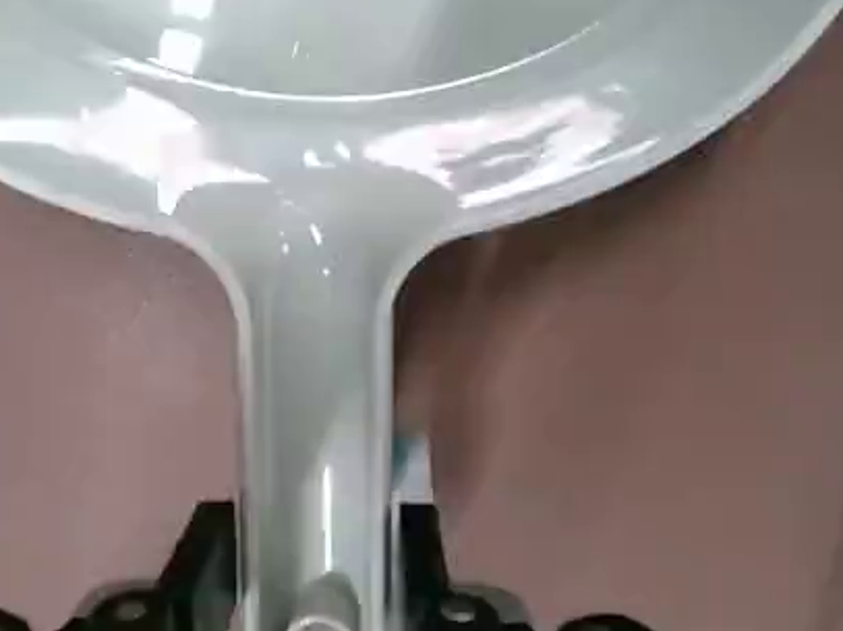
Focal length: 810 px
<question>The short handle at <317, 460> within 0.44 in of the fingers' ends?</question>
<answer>no</answer>
